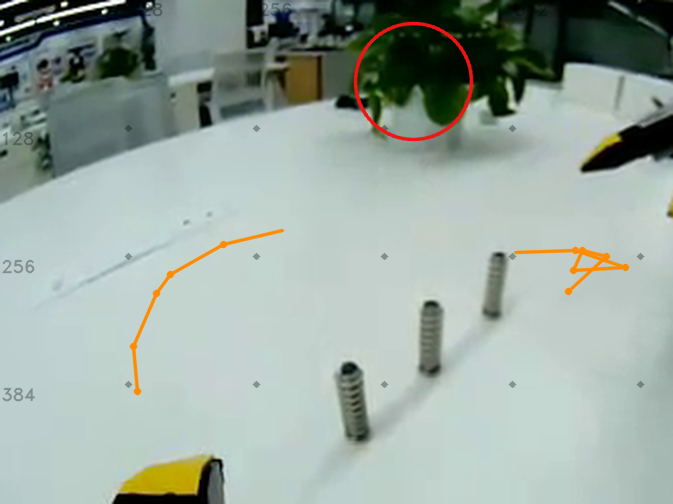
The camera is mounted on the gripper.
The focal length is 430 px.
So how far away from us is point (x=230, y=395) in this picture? Around 29.4 cm
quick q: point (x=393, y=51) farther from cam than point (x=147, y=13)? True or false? False
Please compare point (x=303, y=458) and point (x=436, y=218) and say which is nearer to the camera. Point (x=303, y=458)
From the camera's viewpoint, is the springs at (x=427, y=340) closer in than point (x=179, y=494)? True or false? False
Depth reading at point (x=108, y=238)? Around 54.9 cm
